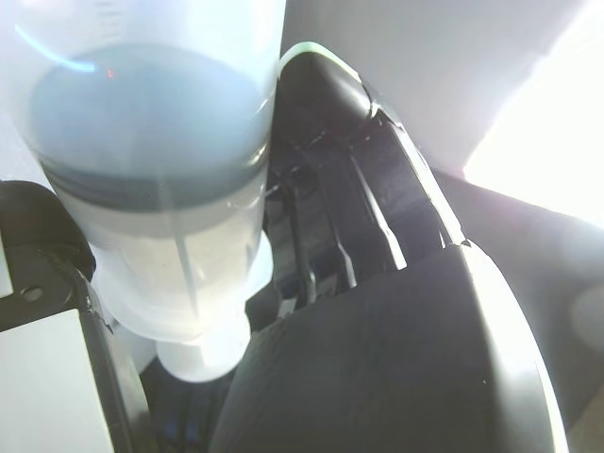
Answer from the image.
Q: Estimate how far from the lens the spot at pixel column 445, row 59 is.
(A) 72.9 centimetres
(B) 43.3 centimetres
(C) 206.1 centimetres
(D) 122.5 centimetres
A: B
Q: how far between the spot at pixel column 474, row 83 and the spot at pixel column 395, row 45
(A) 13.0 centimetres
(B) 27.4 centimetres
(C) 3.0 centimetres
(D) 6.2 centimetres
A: A
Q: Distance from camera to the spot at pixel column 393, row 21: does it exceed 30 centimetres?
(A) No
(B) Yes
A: B
